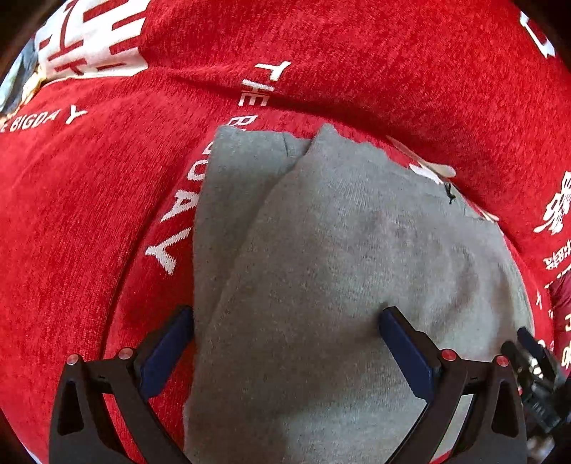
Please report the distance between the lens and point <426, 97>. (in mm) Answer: 144
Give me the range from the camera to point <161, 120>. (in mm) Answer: 171
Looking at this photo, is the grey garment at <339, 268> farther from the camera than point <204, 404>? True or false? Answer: true
